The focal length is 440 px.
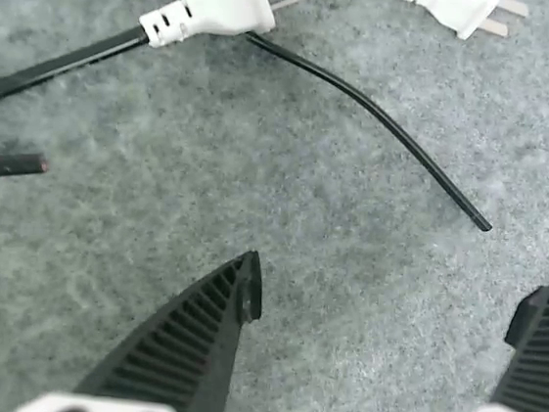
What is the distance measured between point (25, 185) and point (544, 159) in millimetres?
200

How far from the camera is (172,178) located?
0.476 feet

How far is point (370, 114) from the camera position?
0.168 m

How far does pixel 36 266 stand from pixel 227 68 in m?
0.087

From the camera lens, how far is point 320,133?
161 mm

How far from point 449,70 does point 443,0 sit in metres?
0.028

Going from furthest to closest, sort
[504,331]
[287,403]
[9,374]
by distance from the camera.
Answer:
[504,331], [287,403], [9,374]

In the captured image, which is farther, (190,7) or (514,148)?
(514,148)

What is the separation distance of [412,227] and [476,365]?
5.9 centimetres

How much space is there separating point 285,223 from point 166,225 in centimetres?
4.0

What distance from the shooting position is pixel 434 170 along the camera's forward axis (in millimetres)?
169

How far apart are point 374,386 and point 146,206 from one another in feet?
0.329

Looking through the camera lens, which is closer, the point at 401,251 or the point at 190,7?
the point at 190,7

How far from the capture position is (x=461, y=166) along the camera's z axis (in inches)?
6.96

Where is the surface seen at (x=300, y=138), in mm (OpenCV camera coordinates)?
(10, -25, 159)

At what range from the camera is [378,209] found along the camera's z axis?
0.164 meters

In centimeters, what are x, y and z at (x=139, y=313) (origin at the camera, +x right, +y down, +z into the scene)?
(-4.1, 3.3, 13.8)

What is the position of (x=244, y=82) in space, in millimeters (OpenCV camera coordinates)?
(-11, -44, 156)

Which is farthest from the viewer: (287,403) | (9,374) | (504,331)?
(504,331)

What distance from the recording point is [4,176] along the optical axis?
133 mm

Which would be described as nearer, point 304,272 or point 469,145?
point 304,272

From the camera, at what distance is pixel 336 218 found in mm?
159

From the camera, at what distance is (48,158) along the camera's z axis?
136 millimetres
